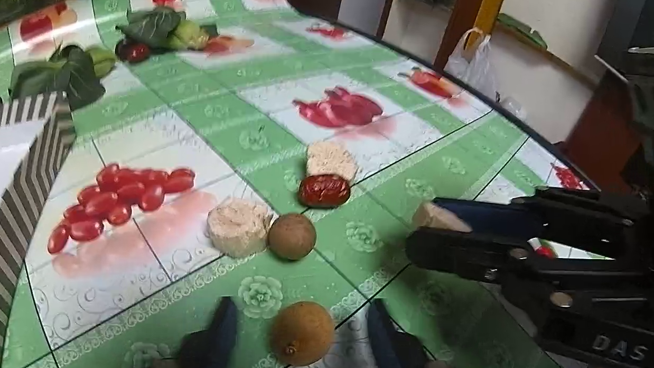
the wrinkled red date long side (m) = 0.030
measured distance the wrinkled red date seen at column 325, row 191 to the brown round fruit seen at column 292, row 237 (m) = 0.042
width of the round tan longan-like fruit seen at column 304, row 333 (m) = 0.026
the wrinkled red date est. width (m) = 0.019
the wrinkled red date depth (m) = 0.176
